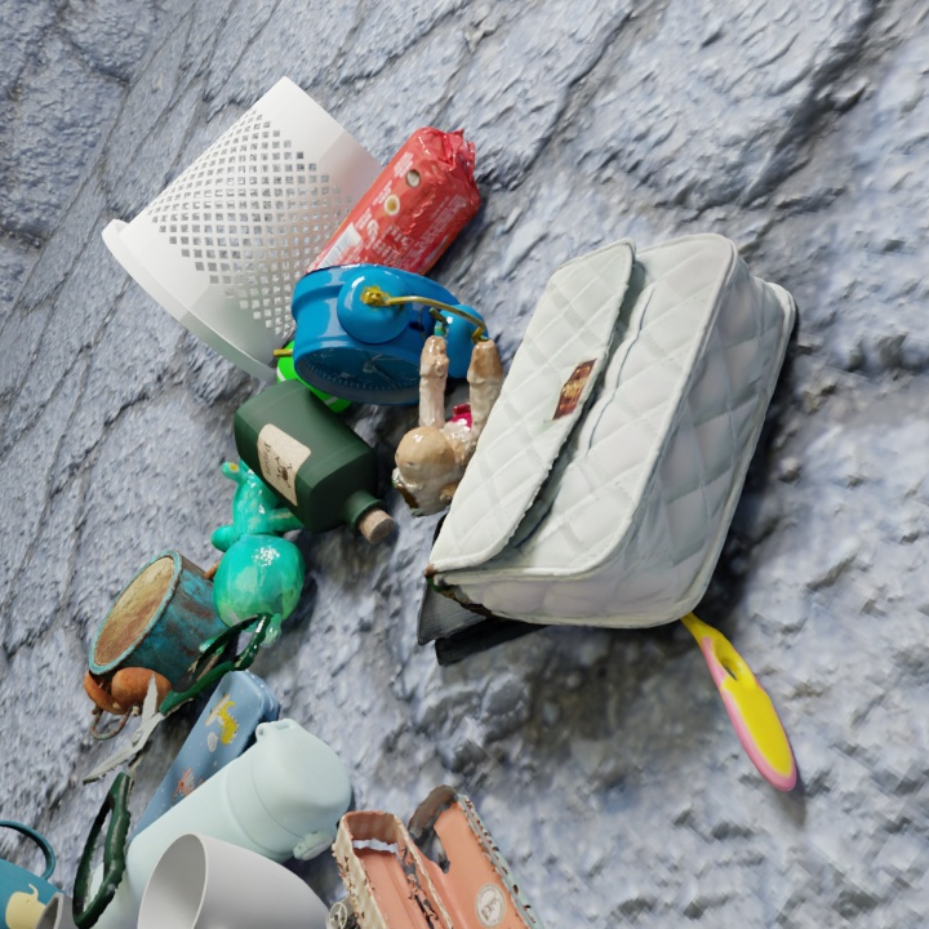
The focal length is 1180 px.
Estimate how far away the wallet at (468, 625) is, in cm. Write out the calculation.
Endpoints: (427, 579), (542, 627)
True size ≈ 6.8 cm
Size in pixels = √((542 − 427)² + (627 − 579)²) = 125 px
Depth = focal length × true size ÷ size in pixels = 1180 × 6.8 ÷ 125 = 64.2 cm
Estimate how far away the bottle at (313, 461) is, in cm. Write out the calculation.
Endpoints: (253, 396), (385, 538)
True size ≈ 13.2 cm
Size in pixels = √((385 − 253)² + (538 − 396)²) = 194 px
Depth = focal length × true size ÷ size in pixels = 1180 × 13.2 ÷ 194 = 80.3 cm
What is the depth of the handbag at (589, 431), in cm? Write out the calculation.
Endpoints: (709, 234), (544, 625)
True size ≈ 20.2 cm
Size in pixels = √((709 − 544)² + (625 − 234)²) = 424 px
Depth = focal length × true size ÷ size in pixels = 1180 × 20.2 ÷ 424 = 56.2 cm
